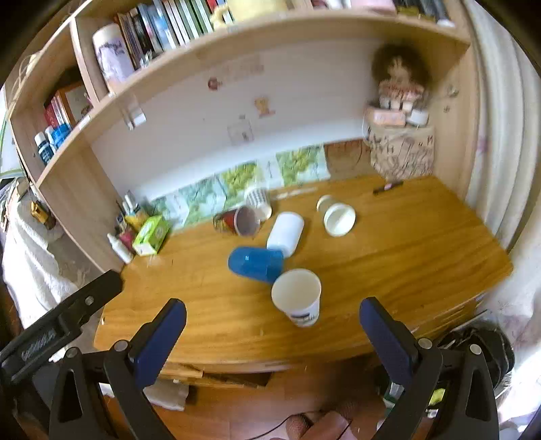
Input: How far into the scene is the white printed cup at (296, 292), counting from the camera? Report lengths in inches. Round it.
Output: approx. 11 inches
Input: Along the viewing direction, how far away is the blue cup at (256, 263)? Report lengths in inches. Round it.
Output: approx. 15 inches
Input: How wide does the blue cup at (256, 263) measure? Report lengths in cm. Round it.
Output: approx. 6 centimeters
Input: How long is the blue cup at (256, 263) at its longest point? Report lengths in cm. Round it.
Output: approx. 11 centimeters
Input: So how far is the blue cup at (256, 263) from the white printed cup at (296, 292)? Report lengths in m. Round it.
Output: approx. 0.12 meters
